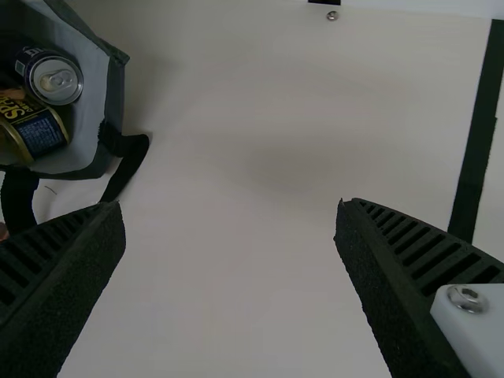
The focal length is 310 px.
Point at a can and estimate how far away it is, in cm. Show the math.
Position in the image: (34, 127)
Endpoints: (19, 100), (46, 154)
Size in pixels = √((46 - 19)² + (154 - 100)²) = 60 px
Real size ≈ 6.6 cm
Distance = focal length × real size / size in pixels = 310 × 6.6 / 60 = 34.1 cm
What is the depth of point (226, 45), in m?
0.377
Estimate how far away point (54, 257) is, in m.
0.081
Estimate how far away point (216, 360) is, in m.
0.258
